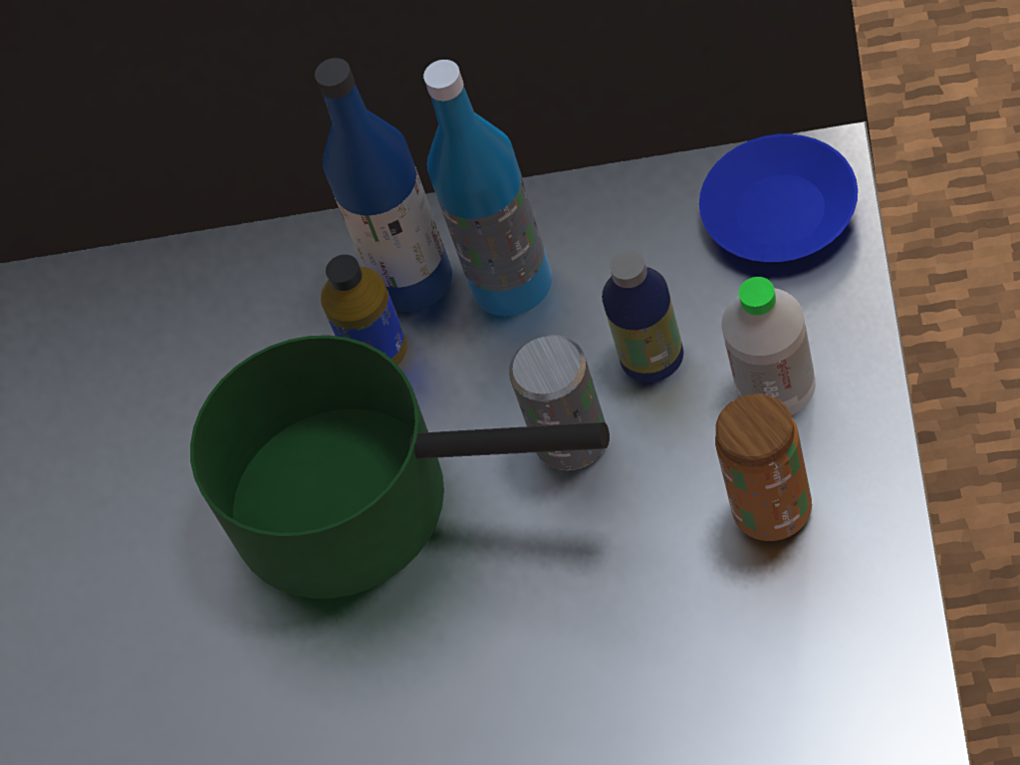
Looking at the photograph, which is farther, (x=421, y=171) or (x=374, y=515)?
(x=421, y=171)

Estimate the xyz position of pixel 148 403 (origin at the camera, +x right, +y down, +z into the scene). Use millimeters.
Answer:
(-332, 20, 2465)

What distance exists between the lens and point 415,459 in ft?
7.390

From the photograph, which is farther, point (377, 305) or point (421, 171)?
point (421, 171)

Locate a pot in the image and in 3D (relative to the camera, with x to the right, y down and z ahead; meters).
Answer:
(332, 459), at (-0.158, 0.069, 2.387)

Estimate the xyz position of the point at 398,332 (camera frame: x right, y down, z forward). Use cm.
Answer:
(-10.0, -4.5, 241.5)

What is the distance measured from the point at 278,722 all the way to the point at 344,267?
1.312 ft

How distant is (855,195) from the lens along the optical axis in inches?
94.84

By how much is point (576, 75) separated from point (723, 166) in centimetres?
51.0

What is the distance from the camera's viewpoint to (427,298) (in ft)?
8.051

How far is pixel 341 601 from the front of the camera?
2.310 metres

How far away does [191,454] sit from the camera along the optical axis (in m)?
2.283

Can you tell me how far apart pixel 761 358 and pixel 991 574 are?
43.13 inches

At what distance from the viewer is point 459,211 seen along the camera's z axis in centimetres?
231.3

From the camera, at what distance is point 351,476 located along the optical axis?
2.373 metres

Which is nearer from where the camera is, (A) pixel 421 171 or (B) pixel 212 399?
(B) pixel 212 399

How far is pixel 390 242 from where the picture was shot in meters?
2.375

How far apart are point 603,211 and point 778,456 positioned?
16.32 inches
